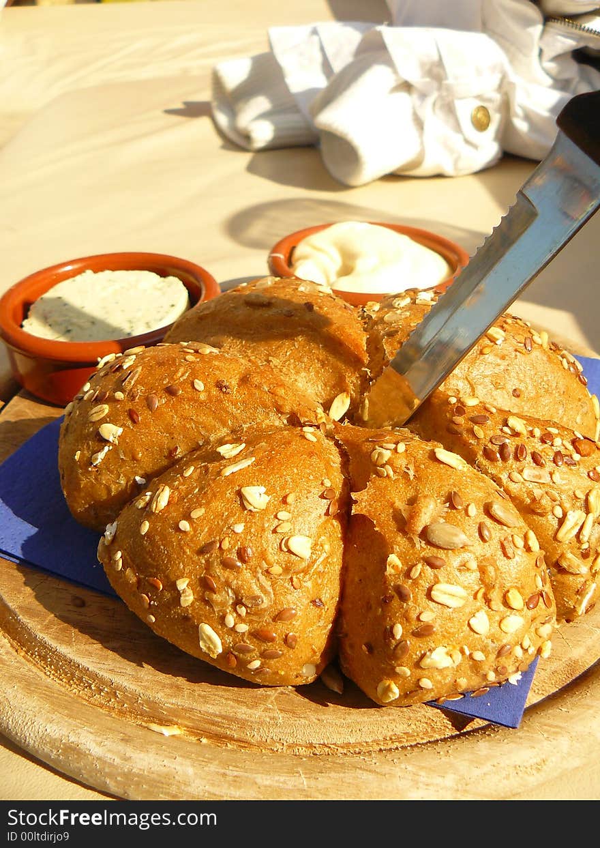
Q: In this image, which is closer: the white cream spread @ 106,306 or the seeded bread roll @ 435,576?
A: seeded bread roll
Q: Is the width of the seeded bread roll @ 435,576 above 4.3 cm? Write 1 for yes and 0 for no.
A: 1
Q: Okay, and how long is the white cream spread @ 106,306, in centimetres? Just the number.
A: 7.2
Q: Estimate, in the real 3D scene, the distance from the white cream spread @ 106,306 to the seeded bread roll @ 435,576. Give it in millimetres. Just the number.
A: 222
